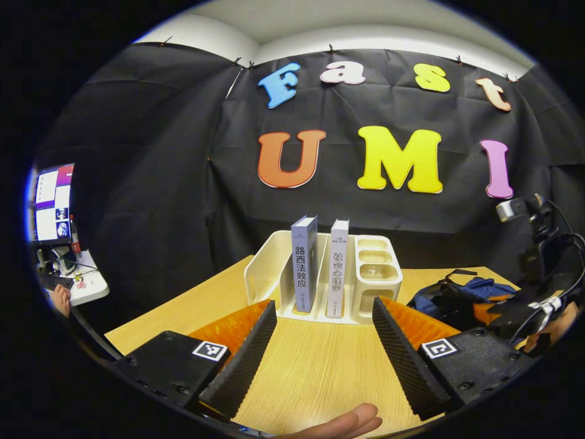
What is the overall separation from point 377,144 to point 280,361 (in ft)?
2.646

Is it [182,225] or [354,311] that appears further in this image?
[182,225]

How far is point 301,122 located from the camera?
0.747m

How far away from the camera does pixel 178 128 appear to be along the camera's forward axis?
0.689 metres

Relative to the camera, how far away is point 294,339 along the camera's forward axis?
0.307m

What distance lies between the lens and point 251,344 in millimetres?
87

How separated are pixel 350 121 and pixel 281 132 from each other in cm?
30.0

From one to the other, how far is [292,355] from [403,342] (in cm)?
28.1

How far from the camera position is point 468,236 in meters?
0.520

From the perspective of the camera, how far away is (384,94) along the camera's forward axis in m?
0.597

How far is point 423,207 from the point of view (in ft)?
1.956

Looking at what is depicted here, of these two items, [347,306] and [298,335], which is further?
[347,306]

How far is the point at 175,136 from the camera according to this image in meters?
0.685

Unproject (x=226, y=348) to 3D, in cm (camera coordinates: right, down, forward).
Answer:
(-3.6, 7.1, 7.2)

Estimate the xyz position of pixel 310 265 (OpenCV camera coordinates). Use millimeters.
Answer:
(37, 112, 404)

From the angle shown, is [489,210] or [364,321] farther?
[489,210]

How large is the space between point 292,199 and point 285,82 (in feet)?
2.324
